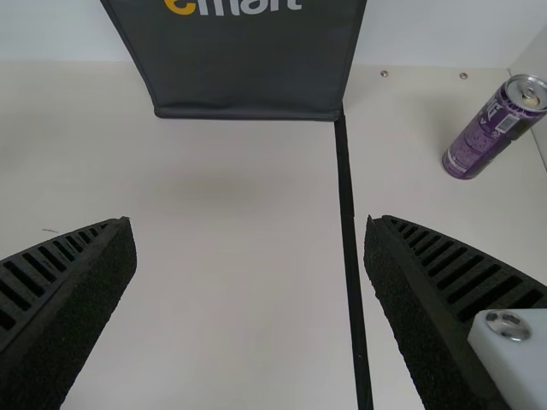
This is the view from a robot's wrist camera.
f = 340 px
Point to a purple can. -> 487,137
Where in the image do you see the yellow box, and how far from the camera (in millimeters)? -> This photo doesn't show any yellow box.
